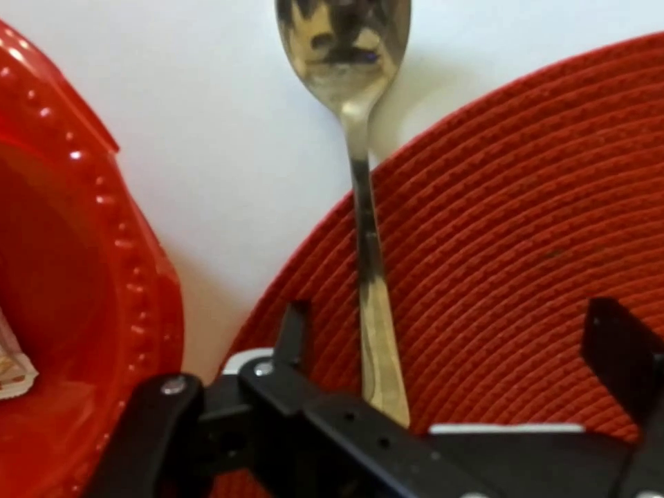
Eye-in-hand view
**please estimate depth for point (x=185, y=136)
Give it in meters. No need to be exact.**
About 0.16 meters

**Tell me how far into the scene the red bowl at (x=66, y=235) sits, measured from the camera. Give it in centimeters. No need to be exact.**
About 17 centimeters

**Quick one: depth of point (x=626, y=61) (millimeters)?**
About 145 millimeters

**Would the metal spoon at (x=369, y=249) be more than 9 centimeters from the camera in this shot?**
Yep

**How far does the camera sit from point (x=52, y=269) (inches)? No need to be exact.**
About 7 inches

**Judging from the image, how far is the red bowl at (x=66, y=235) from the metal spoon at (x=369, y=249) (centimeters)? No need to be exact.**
About 10 centimeters

